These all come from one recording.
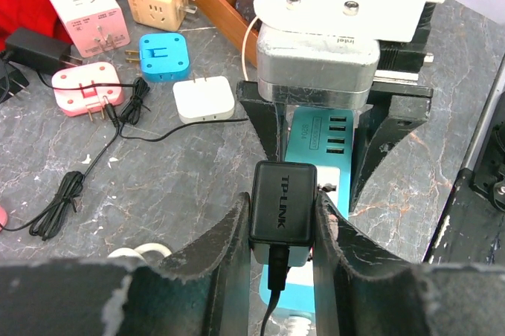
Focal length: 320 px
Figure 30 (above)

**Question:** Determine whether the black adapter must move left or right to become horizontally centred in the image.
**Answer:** right

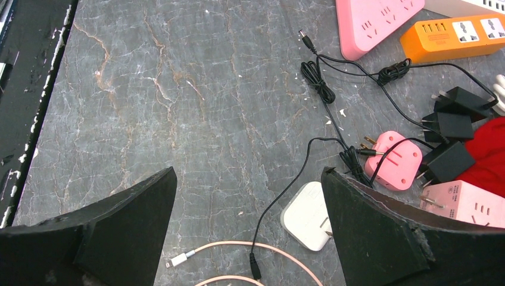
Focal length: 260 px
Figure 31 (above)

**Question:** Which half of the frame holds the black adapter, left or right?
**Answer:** right

